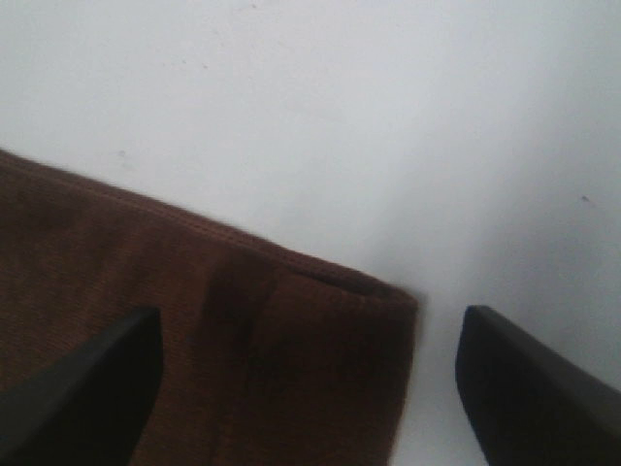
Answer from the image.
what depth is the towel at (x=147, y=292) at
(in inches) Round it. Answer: The camera is 6 inches from the towel at (x=147, y=292).
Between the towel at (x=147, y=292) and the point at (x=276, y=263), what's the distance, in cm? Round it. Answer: That's roughly 4 centimeters.
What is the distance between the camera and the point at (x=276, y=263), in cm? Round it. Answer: The point at (x=276, y=263) sits about 15 centimeters away.
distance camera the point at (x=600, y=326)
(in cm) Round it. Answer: Roughly 14 centimeters.
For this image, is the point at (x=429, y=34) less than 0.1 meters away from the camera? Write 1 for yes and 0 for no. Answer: 0
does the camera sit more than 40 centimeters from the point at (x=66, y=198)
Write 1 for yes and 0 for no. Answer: 0
